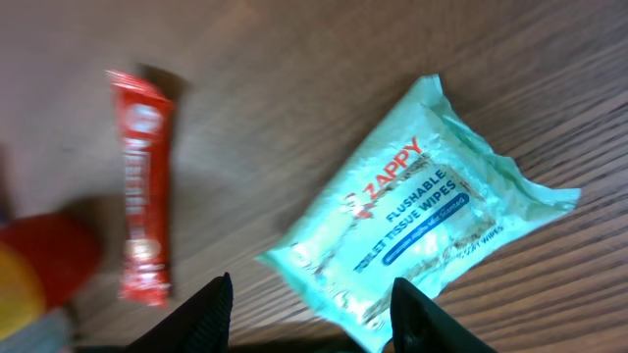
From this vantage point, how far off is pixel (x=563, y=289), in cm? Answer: 15.8
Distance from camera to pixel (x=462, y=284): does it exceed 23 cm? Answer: No.
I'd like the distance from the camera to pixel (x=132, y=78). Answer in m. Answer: 0.178
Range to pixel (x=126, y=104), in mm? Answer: 172
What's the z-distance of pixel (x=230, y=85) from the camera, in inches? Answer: 6.6
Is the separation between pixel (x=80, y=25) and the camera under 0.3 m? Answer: Yes.
